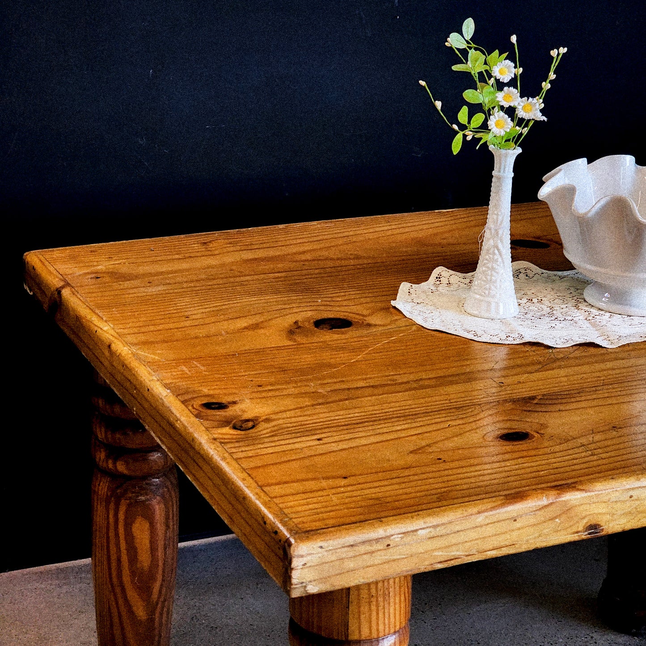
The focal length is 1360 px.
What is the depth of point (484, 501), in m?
1.315
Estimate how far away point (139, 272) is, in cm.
188.9
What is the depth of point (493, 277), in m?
1.747
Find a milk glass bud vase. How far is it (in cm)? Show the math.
Pixel: (496, 248)
Opposite edges: (490, 318), (504, 151)
Apparent size = sqrt((504 - 490)^2 + (318 - 151)^2) = 168 px
Actual size ≈ 21.5 cm
Distance = focal length * actual size / apparent size = 1360 * 21.5 / 168 = 174.0 cm
